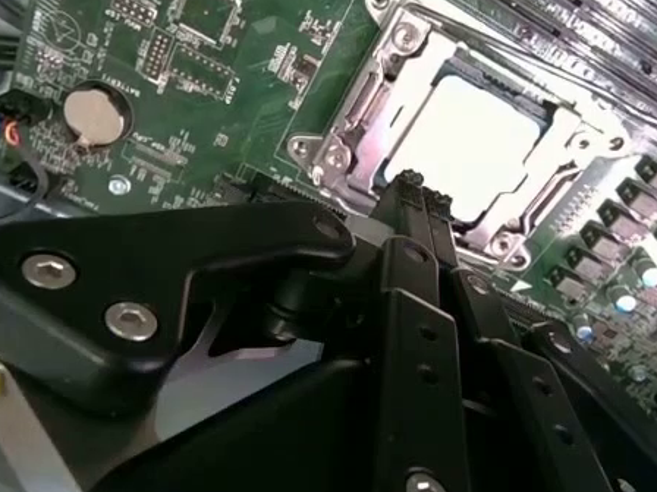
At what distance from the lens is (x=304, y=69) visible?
191 mm

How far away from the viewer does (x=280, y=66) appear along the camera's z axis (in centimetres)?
19.2

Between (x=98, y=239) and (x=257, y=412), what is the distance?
0.034m

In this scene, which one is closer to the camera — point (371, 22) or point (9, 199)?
point (371, 22)

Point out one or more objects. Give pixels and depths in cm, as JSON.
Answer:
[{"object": "cpu", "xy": [474, 141], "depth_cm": 19.0}]

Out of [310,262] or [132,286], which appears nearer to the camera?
[132,286]

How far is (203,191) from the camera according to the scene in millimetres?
219

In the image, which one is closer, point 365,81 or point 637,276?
point 365,81

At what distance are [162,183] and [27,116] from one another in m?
0.048

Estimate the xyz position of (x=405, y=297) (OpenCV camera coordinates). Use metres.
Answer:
(0.013, 0.009, 0.097)

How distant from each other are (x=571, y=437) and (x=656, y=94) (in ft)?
0.483

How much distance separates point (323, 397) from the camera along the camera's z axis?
8.0 centimetres

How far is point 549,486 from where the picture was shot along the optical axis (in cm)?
7.0

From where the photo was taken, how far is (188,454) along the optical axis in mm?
65

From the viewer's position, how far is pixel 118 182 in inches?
8.57

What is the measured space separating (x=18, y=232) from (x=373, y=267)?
6.3 cm

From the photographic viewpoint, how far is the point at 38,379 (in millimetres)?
72

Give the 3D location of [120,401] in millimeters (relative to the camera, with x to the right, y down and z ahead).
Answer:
(-25, 19, 71)
